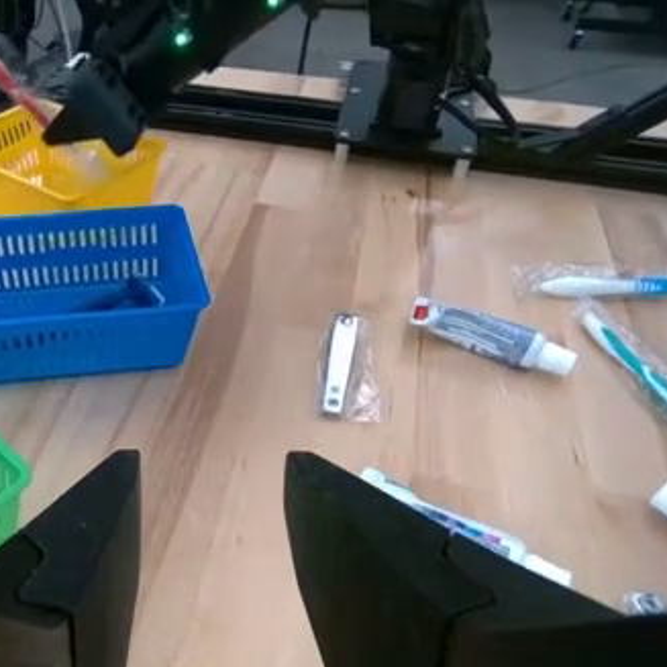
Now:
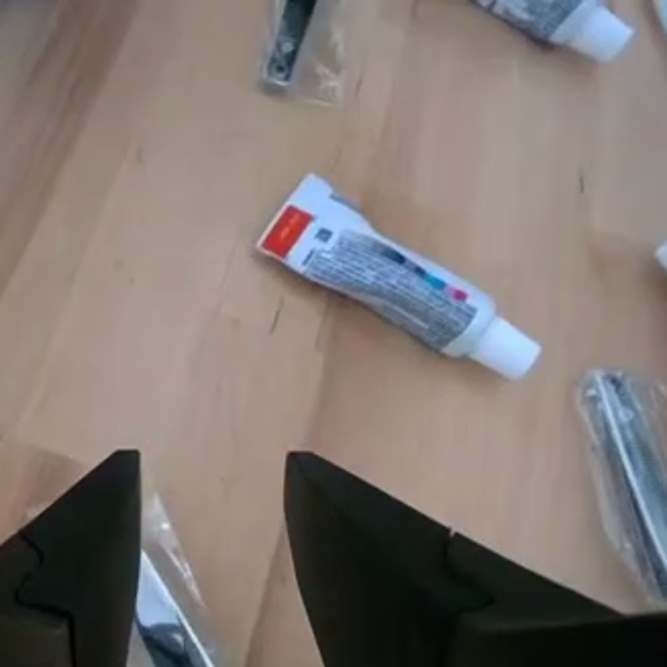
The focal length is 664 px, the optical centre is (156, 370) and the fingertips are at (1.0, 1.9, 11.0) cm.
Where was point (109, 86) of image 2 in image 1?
[218, 422]
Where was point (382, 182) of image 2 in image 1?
[422, 468]
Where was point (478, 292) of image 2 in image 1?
[509, 537]
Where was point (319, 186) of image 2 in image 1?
[375, 475]
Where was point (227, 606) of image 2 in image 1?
out of view
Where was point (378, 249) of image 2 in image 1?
[426, 512]
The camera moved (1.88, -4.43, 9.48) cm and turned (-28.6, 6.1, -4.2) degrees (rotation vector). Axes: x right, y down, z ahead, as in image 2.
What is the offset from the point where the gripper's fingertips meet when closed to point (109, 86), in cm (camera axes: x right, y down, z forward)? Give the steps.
In image 1: (218, 422)
Lens distortion: small
Without the rotation = (218, 422) rotated by (28.6, -6.1, 4.2) degrees = (157, 75)
Shift in x = 157 - 109 = 48 px
Pixels from centre = 157 - 156 = 1 px
Depth = (focal length * move right - pixels from centre * move ahead) / shift = (664 * 1.88 - 1 * 9.48) / 48 = (1248.32 - 9.48) / 48 = 1238.84 / 48 = 25.8 cm
Right of the camera = (x - centre x) * depth / focal length = (109 - 156) * 25.8 / 664 = -1.8 cm
Down from the camera = (y - centre y) * depth / focal length = (86 - 370) * 25.8 / 664 = -11.0 cm
Offset = (right, down, depth) - fingertips = (-1.8, -11.0, 25.8) - (1.0, 1.9, 11.0) = (-2.8, -12.9, 14.8) cm
Would the fingertips close on that exact spot? no
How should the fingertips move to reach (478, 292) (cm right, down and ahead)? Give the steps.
In image 1: (509, 537)
Lens distortion: small
Without the rotation = (509, 537) rotated by (28.6, -6.1, 4.2) degrees = (420, 221)
Shift in y = 221 - 292 = -71 px
Pixels from centre = 221 - 370 = -149 px
Depth = (focal length * move down - pixels from centre * move ahead) / shift = (664 * (-4.43) - (-149) * 9.48) / (-71) = (-2941.52 - (-1412.52)) / (-71) = -1529 / (-71) = 21.5 cm
Right of the camera = (x - centre x) * depth / focal length = (478 - 156) * 21.5 / 664 = 10.4 cm
Down from the camera = (y - centre y) * depth / focal length = (292 - 370) * 21.5 / 664 = -2.5 cm
Offset = (right, down, depth) - fingertips = (10.4, -2.5, 21.5) - (1.0, 1.9, 11.0) = (9.4, -4.4, 10.5) cm
Would the fingertips close on that exact spot? no
